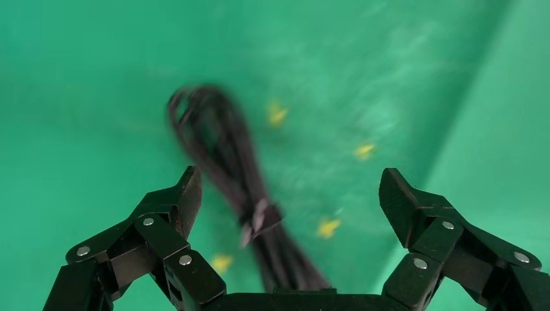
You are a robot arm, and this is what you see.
distance from camera to the point at <278, 157>: 28.1 cm
distance from camera to the point at <61, 290>: 7.7 cm
distance from camera to the point at <355, 186>: 28.1 cm
distance from camera to the point at <273, 102>: 27.7 cm
distance from camera to the point at <324, 188>: 28.2 cm
distance from camera to the point at <113, 236>: 9.9 cm
depth of the point at <269, 149>: 28.1 cm
